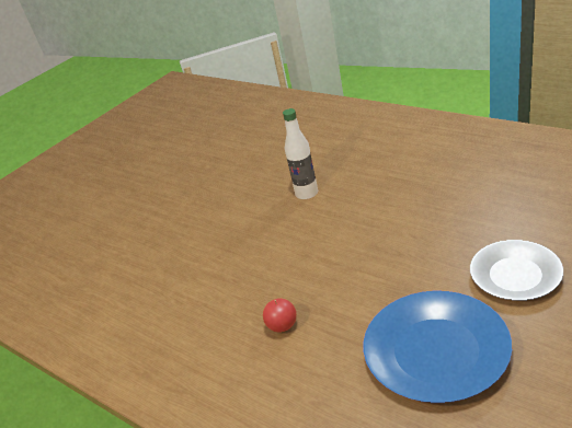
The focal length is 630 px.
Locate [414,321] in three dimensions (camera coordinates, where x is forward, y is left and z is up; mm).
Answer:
(1176, -245, -204)

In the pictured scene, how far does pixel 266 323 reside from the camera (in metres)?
1.208

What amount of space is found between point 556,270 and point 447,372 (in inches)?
12.58

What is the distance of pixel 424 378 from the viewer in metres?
1.068

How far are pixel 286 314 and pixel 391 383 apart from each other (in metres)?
0.249

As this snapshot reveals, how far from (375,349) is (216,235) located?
56.1 centimetres

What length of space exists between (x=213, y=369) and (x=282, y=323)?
15.8 centimetres

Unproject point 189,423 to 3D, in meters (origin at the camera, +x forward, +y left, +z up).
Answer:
(1.100, 0.172, -0.370)

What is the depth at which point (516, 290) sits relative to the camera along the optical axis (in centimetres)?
118.7

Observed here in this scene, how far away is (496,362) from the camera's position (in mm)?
1047

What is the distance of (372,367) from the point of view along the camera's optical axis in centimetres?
108.6

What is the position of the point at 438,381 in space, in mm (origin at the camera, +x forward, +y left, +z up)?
(1056, -263, -288)

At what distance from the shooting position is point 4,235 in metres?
1.728

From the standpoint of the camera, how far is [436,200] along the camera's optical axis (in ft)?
4.822

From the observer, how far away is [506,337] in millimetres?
1078

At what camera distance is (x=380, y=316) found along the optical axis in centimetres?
117.9

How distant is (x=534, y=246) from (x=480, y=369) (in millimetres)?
332

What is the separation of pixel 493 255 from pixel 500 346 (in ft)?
0.818
